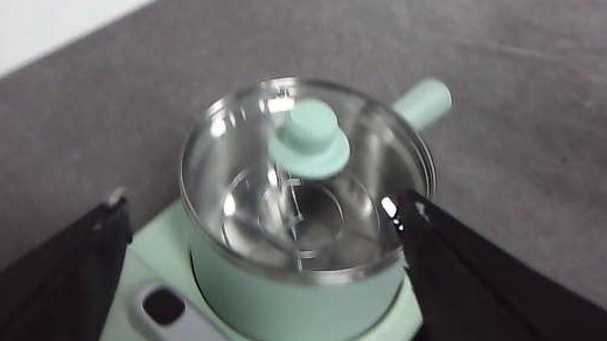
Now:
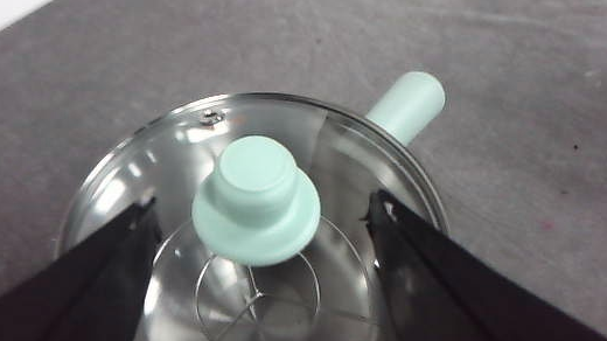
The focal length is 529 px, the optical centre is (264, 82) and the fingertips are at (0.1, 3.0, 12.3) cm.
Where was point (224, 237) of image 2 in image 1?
[287, 159]
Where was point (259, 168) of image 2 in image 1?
[315, 118]
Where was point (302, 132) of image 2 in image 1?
[343, 111]
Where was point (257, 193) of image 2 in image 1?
[312, 132]
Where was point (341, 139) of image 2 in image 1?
[369, 120]
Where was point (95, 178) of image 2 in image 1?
[210, 117]
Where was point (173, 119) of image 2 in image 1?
[259, 90]
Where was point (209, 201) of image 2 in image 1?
[279, 139]
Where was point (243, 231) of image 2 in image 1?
[298, 156]
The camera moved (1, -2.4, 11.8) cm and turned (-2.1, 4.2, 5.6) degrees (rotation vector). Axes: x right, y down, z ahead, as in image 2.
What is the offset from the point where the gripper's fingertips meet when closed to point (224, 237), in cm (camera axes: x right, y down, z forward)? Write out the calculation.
In image 1: (287, 159)
Lens distortion: small
With the camera's turn undone = (287, 159) rotated by (2.1, -4.2, -5.6) degrees = (255, 139)
Shift in y = 139 − 237 = -98 px
Pixels from centre = 139 − 82 = 57 px
Depth = (focal length × move down − pixels from centre × move ahead) ÷ shift = (529 × (-2.4) − 57 × 11.8) ÷ (-98) = (-1269.6 − 672.6) ÷ (-98) = -1942.2 ÷ (-98) = 19.8 cm
Right of the camera = (x − centre x) × depth ÷ focal length = (224 − 264) × 19.8 ÷ 529 = -1.5 cm
Down from the camera = (y − centre y) × depth ÷ focal length = (237 − 82) × 19.8 ÷ 529 = 5.8 cm
Offset = (right, down, depth) − fingertips = (-1.5, 5.8, 19.8) − (0.1, 3.0, 12.3) = (-1.6, 2.8, 7.5) cm
Between the fingers? no
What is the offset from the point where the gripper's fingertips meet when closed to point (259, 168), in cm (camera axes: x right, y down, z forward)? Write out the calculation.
In image 1: (315, 118)
Lens distortion: small
With the camera's turn undone = (315, 118) rotated by (2.1, -4.2, -5.6) degrees = (278, 95)
Shift in y = 95 − 168 = -73 px
Pixels from centre = 95 − 82 = 13 px
Depth = (focal length × move down − pixels from centre × move ahead) ÷ shift = (529 × (-2.4) − 13 × 11.8) ÷ (-73) = (-1269.6 − 153.4) ÷ (-73) = -1423 ÷ (-73) = 19.5 cm
Right of the camera = (x − centre x) × depth ÷ focal length = (259 − 264) × 19.5 ÷ 529 = -0.2 cm
Down from the camera = (y − centre y) × depth ÷ focal length = (168 − 82) × 19.5 ÷ 529 = 3.2 cm
Offset = (right, down, depth) − fingertips = (-0.2, 3.2, 19.5) − (0.1, 3.0, 12.3) = (-0.3, 0.2, 7.2) cm
Between the fingers? no
